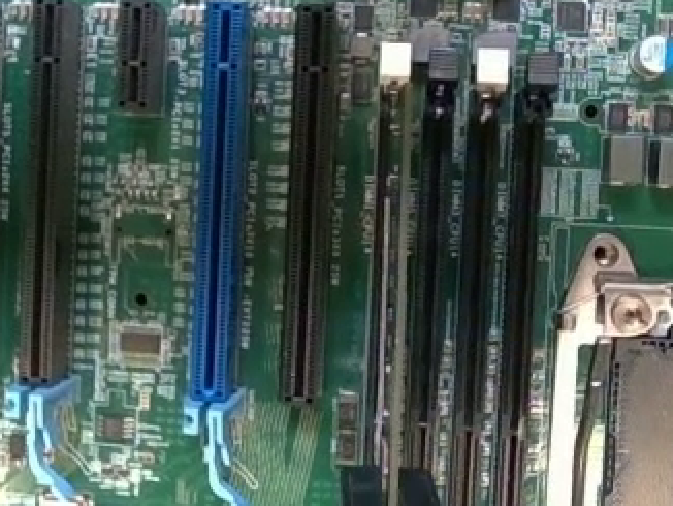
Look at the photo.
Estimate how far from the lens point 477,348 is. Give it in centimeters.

18.9

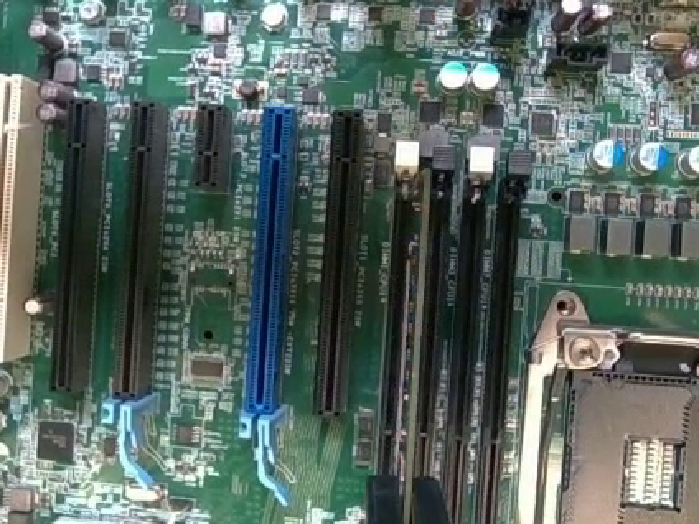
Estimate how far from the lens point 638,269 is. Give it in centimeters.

19.1

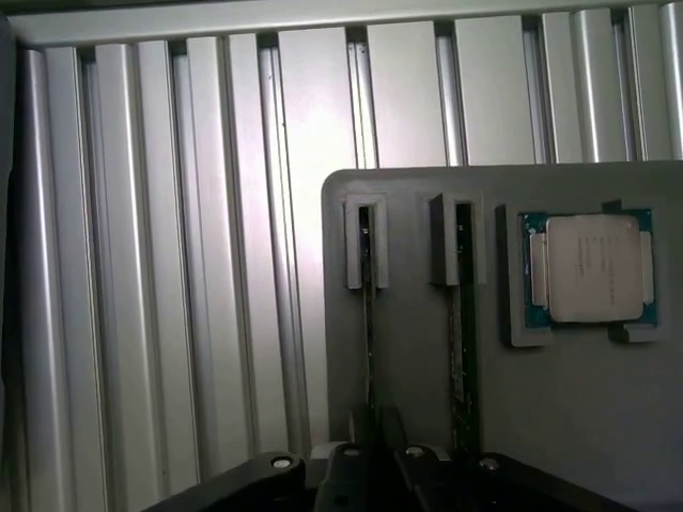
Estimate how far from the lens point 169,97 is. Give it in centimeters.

18.6

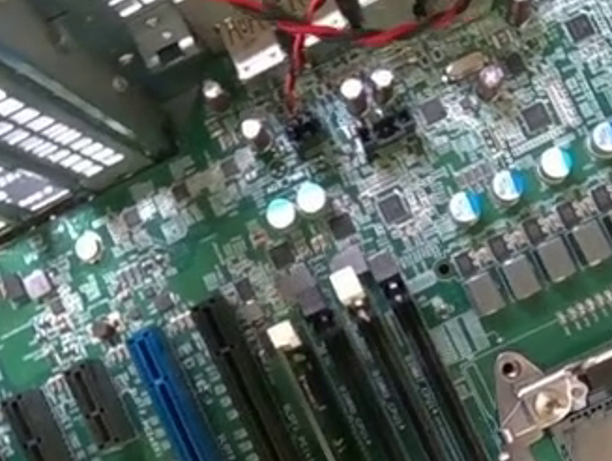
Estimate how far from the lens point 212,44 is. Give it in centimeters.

20.9

